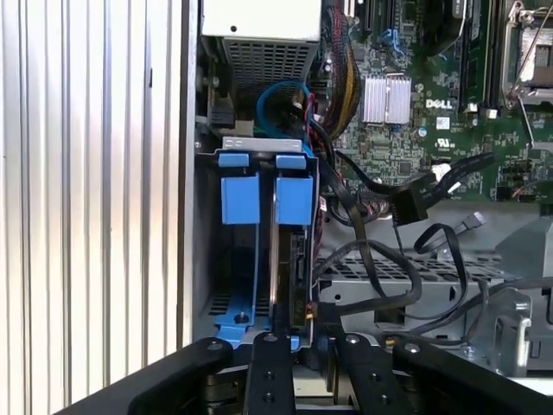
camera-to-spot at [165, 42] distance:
33.2 cm
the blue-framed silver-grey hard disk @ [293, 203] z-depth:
19.3 cm
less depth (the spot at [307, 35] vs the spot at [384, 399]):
the spot at [384, 399]
